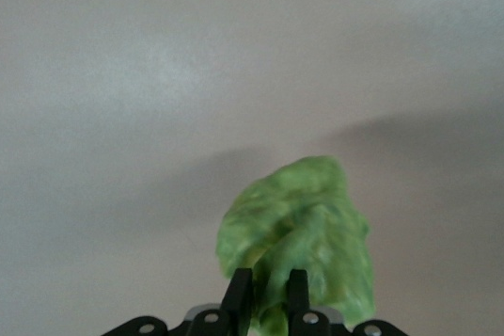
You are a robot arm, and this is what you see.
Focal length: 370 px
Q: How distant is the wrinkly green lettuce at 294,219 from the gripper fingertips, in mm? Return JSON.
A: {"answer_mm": 39}
